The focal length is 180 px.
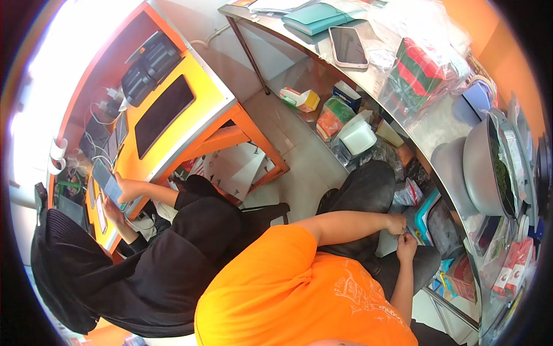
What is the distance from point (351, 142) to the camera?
892 mm

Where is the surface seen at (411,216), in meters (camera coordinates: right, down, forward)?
(0.757, 0.232, 0.786)

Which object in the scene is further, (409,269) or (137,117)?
(137,117)

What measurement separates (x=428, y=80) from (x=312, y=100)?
84.4 centimetres

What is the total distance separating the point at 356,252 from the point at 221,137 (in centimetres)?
51.1

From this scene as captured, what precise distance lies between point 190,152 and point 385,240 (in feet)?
4.03

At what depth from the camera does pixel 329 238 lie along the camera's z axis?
1.372ft

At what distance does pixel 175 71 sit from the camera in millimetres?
448

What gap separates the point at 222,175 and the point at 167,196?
56.2 cm

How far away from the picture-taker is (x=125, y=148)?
1.434 ft

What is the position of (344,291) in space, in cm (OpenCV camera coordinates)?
(10.7, 19.2, 23.3)

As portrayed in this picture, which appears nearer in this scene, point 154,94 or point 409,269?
point 409,269

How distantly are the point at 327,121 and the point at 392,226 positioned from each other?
69.2cm

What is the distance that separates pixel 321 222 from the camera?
1.354 feet

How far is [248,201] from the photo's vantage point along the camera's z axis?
4.067 feet

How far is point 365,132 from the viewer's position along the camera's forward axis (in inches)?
33.93

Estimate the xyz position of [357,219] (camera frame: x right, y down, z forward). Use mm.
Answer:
(215, 122, 448)

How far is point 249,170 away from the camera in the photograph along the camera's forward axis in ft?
2.97

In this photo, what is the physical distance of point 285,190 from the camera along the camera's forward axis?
1208mm

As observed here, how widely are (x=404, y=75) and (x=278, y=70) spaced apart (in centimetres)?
119.1
